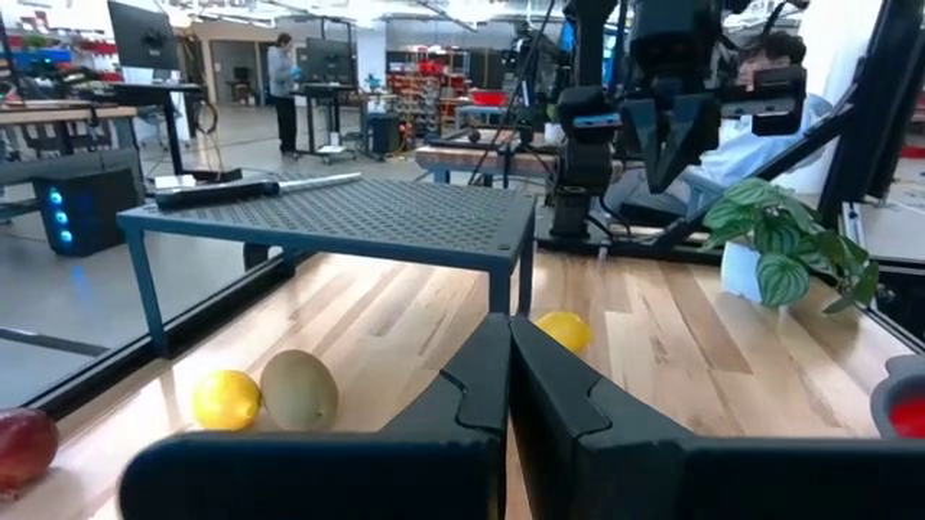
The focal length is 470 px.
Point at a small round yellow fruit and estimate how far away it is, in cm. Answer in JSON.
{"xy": [224, 400], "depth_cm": 36.0}
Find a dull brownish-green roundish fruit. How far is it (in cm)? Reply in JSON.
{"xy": [298, 392], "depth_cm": 37.0}
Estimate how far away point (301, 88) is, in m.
4.385
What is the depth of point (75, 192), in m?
2.827
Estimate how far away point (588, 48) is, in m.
0.669
